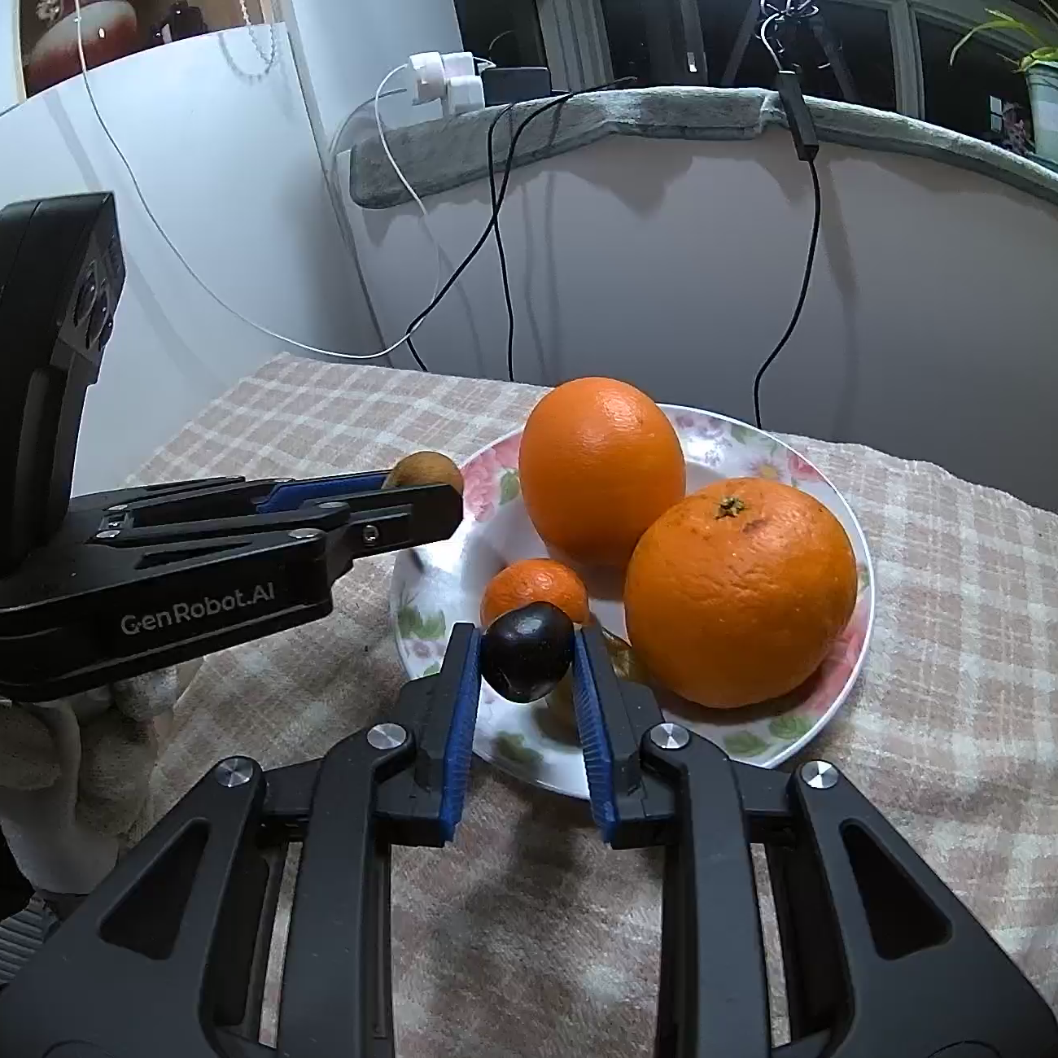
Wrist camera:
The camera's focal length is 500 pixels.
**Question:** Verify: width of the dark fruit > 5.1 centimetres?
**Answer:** no

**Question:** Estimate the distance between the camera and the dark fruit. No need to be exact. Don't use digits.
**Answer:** eleven centimetres

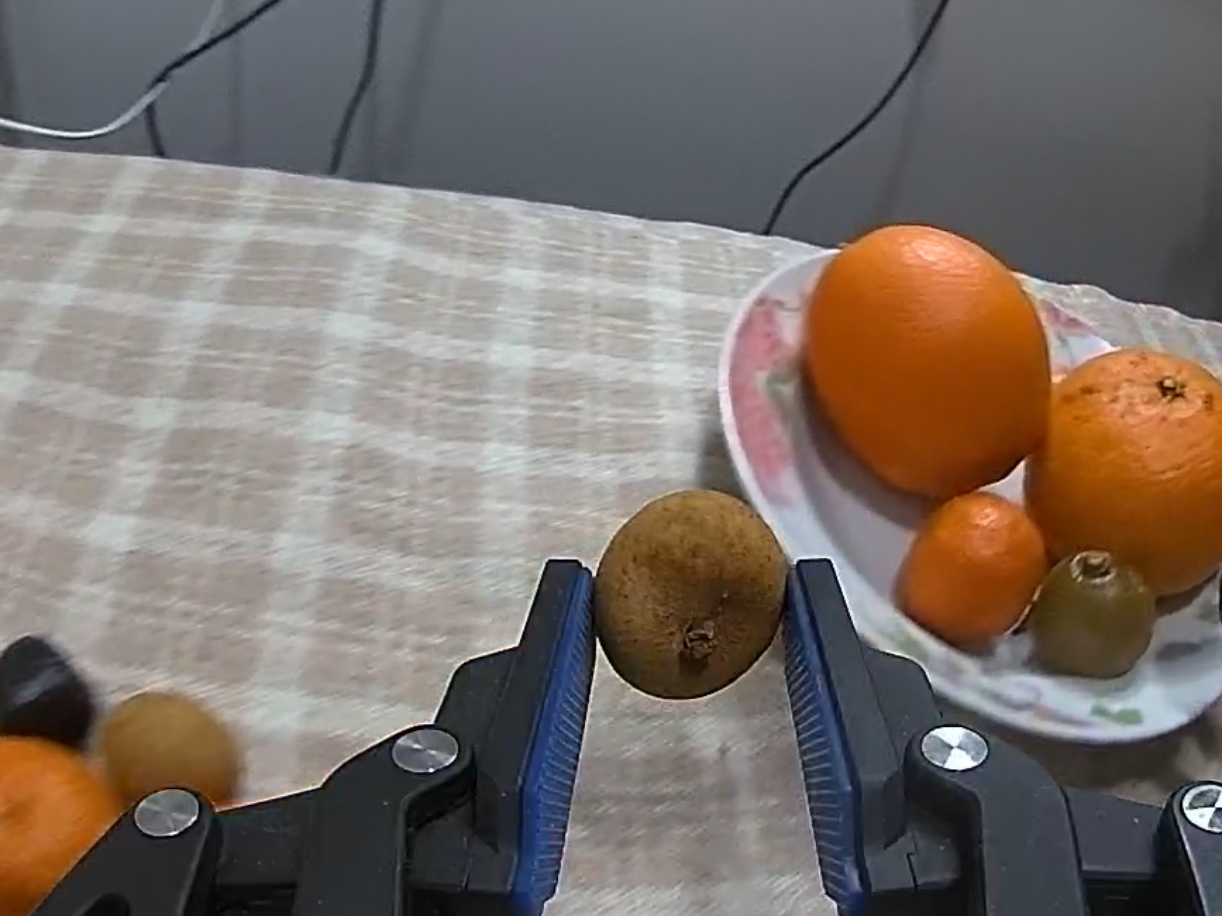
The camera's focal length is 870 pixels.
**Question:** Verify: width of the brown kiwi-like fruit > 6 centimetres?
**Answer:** no

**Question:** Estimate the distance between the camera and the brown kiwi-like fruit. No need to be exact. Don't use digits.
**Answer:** eleven centimetres

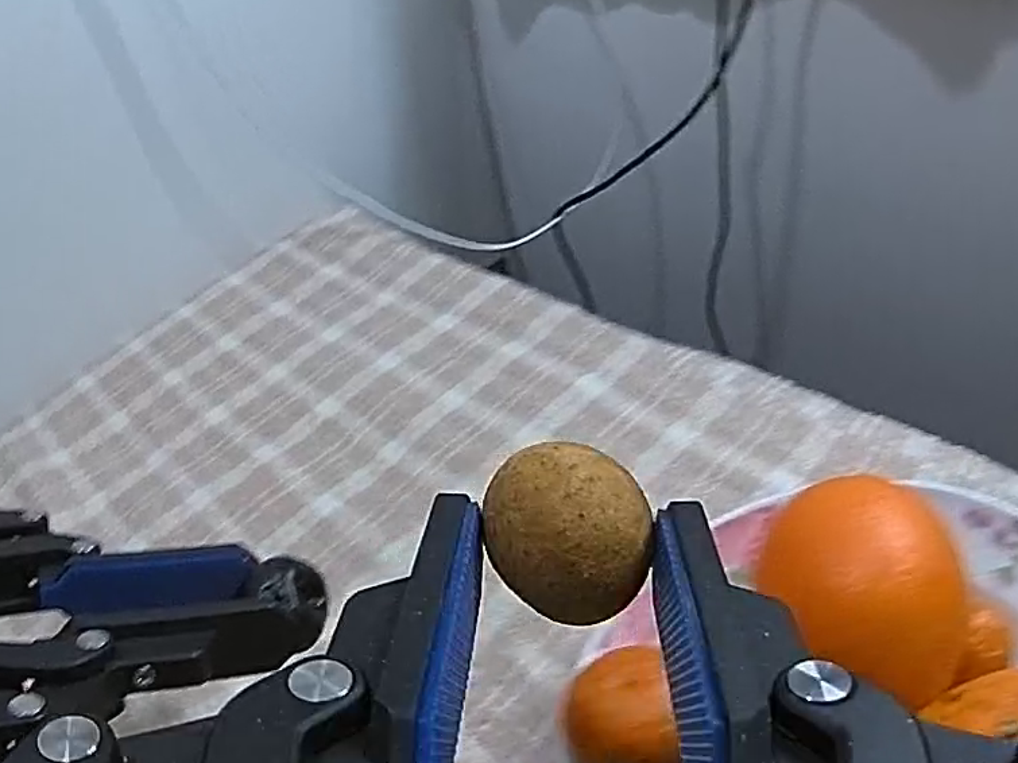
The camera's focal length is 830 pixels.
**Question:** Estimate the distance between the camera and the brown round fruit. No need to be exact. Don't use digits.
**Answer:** eleven centimetres

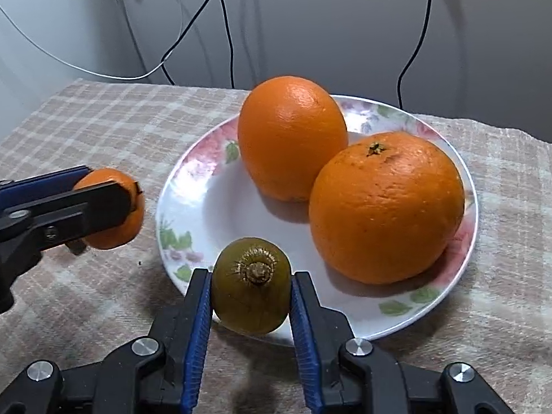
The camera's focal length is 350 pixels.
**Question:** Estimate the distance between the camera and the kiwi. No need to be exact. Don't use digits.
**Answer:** eleven centimetres

